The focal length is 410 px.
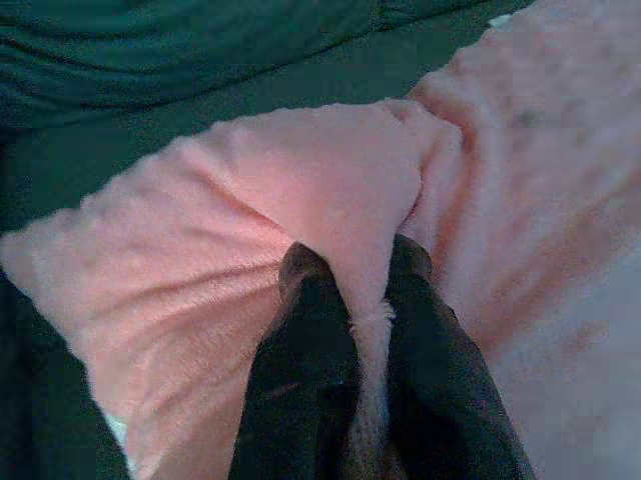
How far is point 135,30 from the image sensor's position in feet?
1.26

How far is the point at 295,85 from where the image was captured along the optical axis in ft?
1.51

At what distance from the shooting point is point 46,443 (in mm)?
209

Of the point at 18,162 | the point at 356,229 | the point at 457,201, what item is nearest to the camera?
the point at 356,229

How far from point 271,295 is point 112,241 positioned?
0.06m

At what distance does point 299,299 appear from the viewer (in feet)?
0.22

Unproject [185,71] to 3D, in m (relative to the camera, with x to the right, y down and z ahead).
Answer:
(-0.145, -0.177, 0.424)

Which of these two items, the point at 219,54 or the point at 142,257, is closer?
the point at 142,257

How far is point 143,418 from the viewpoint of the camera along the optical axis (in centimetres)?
10.2

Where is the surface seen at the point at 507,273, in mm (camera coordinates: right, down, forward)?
(44, 8, 97)

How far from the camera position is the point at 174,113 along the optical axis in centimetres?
42.0

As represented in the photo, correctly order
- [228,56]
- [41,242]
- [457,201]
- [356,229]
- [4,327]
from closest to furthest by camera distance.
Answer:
1. [356,229]
2. [457,201]
3. [41,242]
4. [4,327]
5. [228,56]

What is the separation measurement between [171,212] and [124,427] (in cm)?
6.2

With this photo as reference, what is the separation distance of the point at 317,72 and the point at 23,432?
431 millimetres

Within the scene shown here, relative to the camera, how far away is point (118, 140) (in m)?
0.39

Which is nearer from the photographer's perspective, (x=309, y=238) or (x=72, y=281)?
(x=309, y=238)

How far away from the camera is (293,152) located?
10.4 cm

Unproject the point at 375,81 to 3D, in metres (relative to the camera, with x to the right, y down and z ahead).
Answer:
(0.060, -0.185, 0.472)

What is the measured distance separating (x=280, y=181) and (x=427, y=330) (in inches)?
2.16

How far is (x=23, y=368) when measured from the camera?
0.771ft

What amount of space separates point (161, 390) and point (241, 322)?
0.03m

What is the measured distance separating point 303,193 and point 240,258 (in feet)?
0.10

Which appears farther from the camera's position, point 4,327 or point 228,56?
point 228,56
